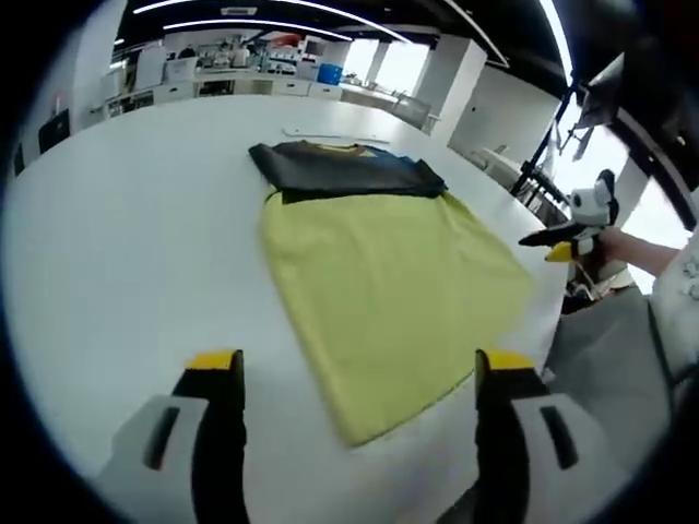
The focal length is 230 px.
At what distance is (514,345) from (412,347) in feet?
0.46

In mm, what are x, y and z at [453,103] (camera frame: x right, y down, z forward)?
(1830, -2954, 3432)

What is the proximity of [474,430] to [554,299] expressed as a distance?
32.2cm

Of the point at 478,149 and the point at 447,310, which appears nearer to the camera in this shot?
the point at 447,310

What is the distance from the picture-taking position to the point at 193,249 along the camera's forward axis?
169mm

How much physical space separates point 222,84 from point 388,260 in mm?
5035

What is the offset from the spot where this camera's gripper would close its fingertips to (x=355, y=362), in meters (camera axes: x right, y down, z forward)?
(0.000, 0.023, 0.023)

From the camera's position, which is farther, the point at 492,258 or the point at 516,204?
the point at 516,204

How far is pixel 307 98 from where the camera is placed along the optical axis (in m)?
0.82

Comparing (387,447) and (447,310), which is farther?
(447,310)

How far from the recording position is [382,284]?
206mm

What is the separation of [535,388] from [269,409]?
0.14m

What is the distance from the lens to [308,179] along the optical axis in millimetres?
281

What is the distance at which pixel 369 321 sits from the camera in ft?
0.57

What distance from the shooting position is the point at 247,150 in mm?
327

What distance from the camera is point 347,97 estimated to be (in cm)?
241.2

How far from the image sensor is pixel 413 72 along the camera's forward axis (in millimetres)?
3973

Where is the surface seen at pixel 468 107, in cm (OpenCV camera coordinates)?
(243.5, -332.2, 391.2)

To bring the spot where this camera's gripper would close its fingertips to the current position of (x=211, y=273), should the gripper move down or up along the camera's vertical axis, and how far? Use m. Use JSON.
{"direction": "up", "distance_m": 0.037}

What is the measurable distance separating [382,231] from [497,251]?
206 mm

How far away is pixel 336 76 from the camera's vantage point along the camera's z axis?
202.8cm

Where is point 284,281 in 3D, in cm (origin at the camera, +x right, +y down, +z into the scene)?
(-5.9, 2.0, 17.7)

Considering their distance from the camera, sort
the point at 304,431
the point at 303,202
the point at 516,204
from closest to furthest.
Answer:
the point at 304,431
the point at 303,202
the point at 516,204

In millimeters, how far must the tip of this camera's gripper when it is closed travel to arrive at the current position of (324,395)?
43

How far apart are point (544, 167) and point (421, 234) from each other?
83.2cm

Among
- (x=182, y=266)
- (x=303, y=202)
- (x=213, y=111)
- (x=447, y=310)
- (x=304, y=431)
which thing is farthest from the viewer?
(x=213, y=111)

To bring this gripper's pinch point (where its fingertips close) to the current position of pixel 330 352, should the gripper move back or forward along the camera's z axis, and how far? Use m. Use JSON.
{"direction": "forward", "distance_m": 0.024}
